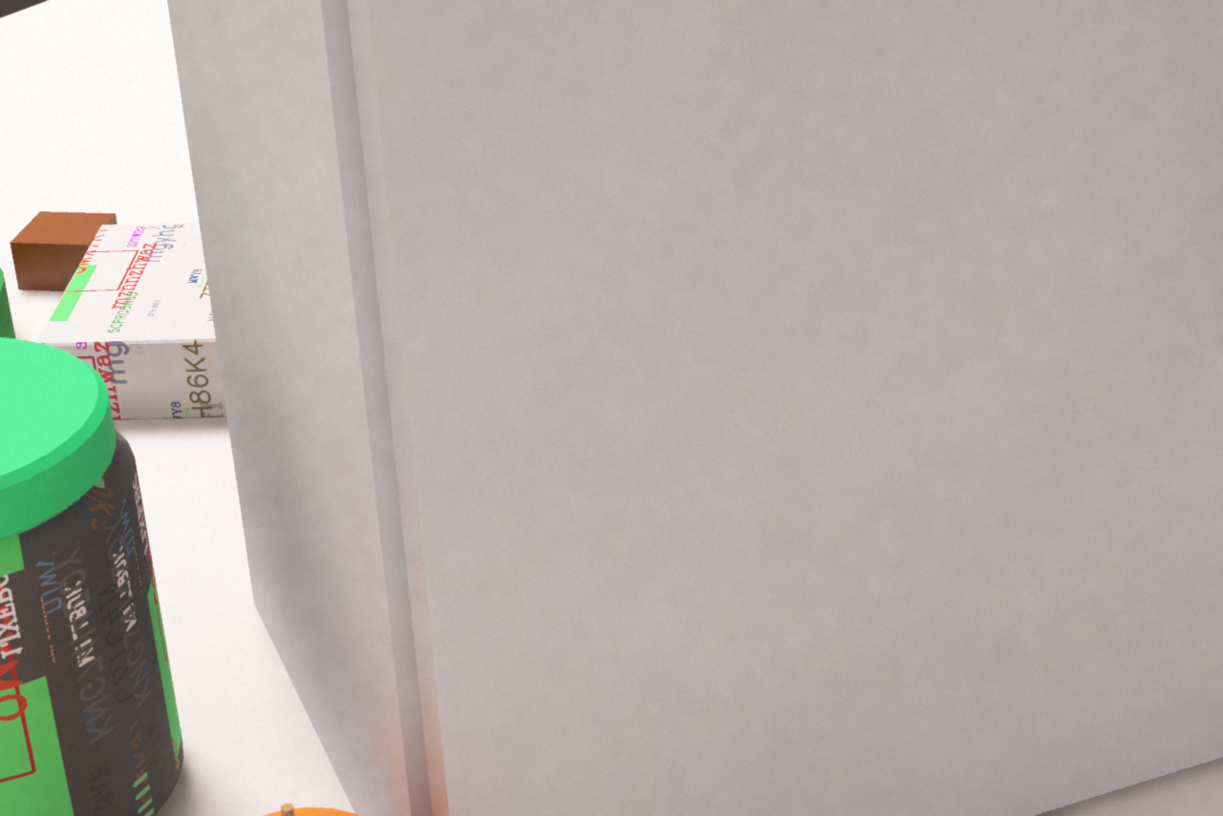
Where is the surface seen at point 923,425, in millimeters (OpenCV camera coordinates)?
(63, 4, 459)

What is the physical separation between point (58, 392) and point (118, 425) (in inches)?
8.37

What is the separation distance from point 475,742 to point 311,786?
0.359 feet

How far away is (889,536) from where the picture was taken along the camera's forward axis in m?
0.47

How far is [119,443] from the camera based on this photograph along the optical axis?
51.9 cm

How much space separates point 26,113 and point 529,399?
0.61 metres

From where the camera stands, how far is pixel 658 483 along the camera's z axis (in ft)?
1.45

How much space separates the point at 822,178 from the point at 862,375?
4.5cm

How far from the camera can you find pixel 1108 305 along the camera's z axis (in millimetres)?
464

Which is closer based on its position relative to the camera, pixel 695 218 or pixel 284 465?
pixel 695 218

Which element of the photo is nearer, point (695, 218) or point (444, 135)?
point (444, 135)

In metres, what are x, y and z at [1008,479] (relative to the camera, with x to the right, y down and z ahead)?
(0.083, 0.015, 0.474)

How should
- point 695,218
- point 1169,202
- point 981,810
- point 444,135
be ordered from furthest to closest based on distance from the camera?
point 981,810, point 1169,202, point 695,218, point 444,135

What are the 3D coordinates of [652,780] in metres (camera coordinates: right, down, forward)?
(0.008, 0.078, 0.473)

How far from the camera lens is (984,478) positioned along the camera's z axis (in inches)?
18.56

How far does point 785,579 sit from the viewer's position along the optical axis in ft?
1.52

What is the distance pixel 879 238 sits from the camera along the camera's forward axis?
1.428 feet

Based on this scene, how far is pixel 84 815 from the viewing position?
0.51m

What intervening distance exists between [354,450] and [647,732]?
3.36 inches

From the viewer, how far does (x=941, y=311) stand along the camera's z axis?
44.8cm

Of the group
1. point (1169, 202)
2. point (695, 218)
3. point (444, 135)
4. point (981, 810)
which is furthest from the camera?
point (981, 810)

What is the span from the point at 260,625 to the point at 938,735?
0.20 m

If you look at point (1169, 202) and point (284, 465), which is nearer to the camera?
point (1169, 202)
